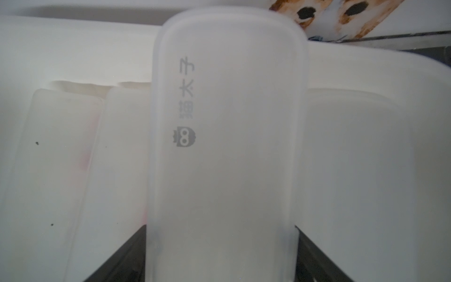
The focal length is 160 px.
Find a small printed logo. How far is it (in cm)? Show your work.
Position in the image: (184, 134)
Endpoints: (173, 136), (195, 136)
Size in pixels = 195 - 173 = 22 px
True size ≈ 1.1 cm
Distance = focal length · true size / size in pixels = 160 · 1.1 / 22 = 8.0 cm
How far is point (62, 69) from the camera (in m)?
0.122
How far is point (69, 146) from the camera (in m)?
0.129
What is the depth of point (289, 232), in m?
0.087
